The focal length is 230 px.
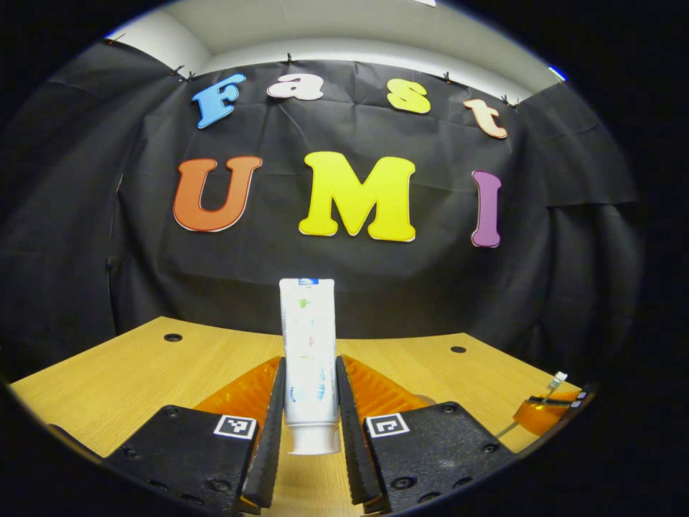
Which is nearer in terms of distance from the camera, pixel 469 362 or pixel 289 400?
pixel 289 400

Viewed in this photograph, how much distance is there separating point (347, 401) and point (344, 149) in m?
0.71

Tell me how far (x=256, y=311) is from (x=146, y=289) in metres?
0.40

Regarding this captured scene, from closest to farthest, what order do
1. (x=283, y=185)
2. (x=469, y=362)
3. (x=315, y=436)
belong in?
(x=315, y=436)
(x=469, y=362)
(x=283, y=185)

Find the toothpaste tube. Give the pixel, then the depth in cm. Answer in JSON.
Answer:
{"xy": [308, 345], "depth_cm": 11.7}

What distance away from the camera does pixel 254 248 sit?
59.6cm

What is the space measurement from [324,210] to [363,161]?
0.720 feet

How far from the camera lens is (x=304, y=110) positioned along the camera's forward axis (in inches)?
24.25

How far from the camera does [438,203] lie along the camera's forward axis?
0.69 meters

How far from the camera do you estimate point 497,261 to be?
27.23 inches

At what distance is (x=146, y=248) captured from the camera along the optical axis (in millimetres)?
516

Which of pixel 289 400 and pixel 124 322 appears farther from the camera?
pixel 124 322

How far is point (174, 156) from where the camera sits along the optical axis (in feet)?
1.76

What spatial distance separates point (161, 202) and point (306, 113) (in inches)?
22.77

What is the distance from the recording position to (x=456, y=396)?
0.32 m

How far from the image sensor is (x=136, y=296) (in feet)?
1.69

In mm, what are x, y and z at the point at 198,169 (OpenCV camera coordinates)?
(-448, -331, 568)

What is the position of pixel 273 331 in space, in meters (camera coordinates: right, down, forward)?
(-0.199, 0.240, 0.608)
